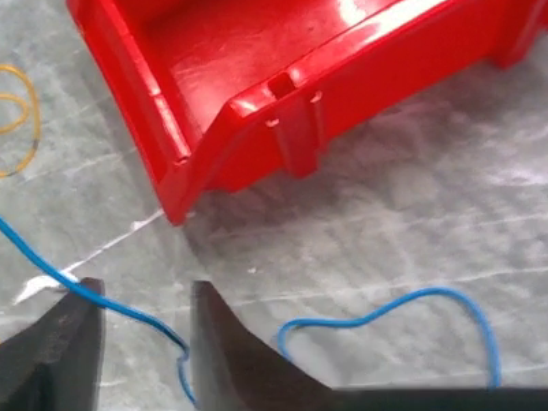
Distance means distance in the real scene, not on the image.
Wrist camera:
How far do you reckon the spot at (537, 236) is from the spot at (41, 279)?
=> 8.0 in.
depth from camera for the spot at (66, 194)
=> 10.5 in.
camera to the spot at (537, 236) distance pls
=> 9.3 in.
What's the camera's distance to the spot at (448, 347)?
=> 9.1 in.
Range to the spot at (491, 194)?
=> 9.6 in.
Estimate the camera's range to the spot at (405, 141).
=> 10.0 in.
